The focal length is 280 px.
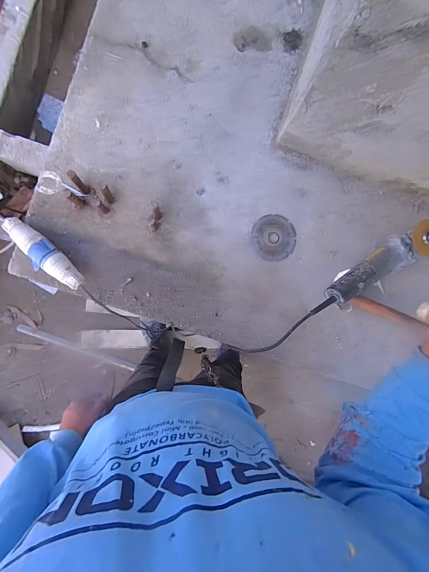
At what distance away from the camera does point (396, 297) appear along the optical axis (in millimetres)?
650

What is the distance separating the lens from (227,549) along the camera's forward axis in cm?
17.9

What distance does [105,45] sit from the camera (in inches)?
23.41

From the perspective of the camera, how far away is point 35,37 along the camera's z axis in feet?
3.696

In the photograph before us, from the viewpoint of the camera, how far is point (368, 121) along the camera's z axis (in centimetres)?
46.8

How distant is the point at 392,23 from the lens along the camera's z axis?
1.034 ft

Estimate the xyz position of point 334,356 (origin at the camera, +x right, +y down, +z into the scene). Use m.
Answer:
(0.284, 0.166, 0.655)

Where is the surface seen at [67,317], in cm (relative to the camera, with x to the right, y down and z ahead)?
(-70.1, 15.2, 132.1)

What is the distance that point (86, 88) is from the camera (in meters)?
0.598

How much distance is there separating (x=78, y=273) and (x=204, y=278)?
265mm

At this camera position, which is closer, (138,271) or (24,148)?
(138,271)

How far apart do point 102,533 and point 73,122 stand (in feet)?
2.314

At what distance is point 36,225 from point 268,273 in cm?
52.1

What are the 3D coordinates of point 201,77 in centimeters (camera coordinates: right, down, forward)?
(-2.9, -46.3, 61.4)

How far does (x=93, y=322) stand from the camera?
131.6 centimetres

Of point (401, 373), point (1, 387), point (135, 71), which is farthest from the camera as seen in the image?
point (1, 387)

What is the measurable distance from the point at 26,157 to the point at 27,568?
1.318 metres

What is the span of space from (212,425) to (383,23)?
509 millimetres

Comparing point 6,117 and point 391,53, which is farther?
point 6,117

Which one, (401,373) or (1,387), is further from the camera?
(1,387)

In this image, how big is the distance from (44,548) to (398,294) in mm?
731

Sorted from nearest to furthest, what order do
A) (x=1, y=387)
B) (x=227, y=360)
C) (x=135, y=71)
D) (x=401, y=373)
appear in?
(x=401, y=373) < (x=135, y=71) < (x=227, y=360) < (x=1, y=387)

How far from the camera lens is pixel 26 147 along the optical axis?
109.5cm
